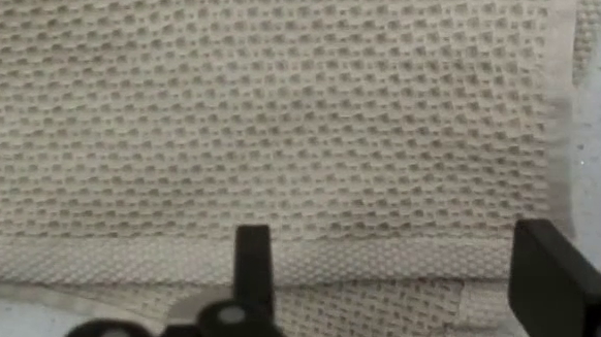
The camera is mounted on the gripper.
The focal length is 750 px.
From the viewpoint of this photo, the towel at (209, 81) is 235 millimeters away.
The estimated distance from pixel (578, 288) to pixel (497, 275) is 117 millimeters.
From the viewpoint of this photo, pixel (537, 36) is 225 millimeters away.
